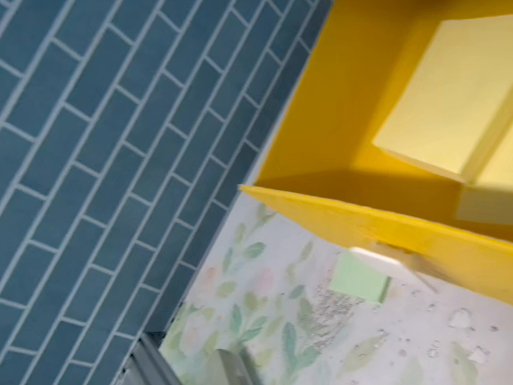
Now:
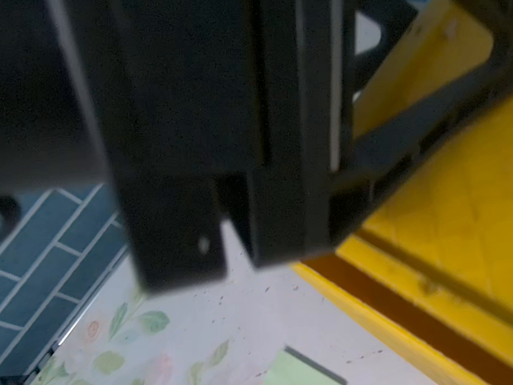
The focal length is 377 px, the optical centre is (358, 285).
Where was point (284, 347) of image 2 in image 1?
hidden
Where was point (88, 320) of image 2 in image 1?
[206, 269]
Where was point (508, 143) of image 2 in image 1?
out of view
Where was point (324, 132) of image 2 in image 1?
moved
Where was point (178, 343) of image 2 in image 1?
[274, 258]
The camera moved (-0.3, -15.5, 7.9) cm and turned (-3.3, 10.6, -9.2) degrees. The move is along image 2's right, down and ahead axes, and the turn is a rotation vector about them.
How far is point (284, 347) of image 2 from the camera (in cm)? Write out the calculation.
Match in image 1: hidden, so can't triangulate
Depth by eye ≈ 37.0 cm
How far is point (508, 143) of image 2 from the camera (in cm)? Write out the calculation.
Match in image 1: out of view, so can't triangulate
Depth by eye ≈ 9.8 cm
